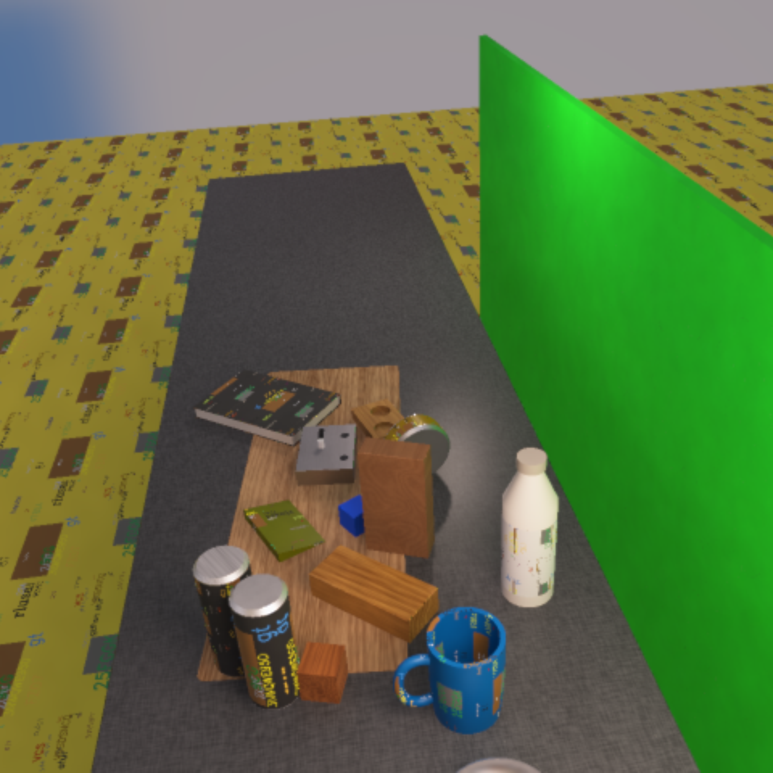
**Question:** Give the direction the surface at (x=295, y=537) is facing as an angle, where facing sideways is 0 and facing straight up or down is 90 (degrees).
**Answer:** 77 deg

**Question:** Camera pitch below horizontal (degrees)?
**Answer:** 31 deg

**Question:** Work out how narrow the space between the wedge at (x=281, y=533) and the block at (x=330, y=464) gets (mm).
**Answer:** 29 millimetres

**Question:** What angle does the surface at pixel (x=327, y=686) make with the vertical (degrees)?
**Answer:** 0 deg

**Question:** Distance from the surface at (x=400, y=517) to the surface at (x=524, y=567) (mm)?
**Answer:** 158 millimetres

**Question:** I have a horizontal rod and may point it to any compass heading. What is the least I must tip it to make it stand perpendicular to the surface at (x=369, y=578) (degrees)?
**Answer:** 90 deg

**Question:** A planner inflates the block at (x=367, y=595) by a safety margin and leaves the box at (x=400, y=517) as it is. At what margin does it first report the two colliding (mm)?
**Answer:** 36 millimetres

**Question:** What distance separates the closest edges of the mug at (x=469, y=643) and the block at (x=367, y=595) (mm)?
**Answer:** 60 millimetres

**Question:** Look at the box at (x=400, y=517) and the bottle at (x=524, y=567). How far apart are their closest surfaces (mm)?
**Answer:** 92 millimetres

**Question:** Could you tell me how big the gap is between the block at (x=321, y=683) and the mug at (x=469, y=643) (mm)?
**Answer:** 60 millimetres

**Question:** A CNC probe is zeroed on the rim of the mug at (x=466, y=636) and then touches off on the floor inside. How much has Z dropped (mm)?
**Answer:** 87 millimetres

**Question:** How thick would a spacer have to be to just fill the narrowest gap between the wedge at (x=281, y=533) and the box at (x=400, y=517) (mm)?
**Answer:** 53 millimetres

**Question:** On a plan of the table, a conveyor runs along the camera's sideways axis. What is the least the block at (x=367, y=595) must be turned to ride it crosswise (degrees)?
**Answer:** 52 deg

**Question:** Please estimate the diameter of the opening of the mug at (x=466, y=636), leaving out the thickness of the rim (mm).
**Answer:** 62 millimetres

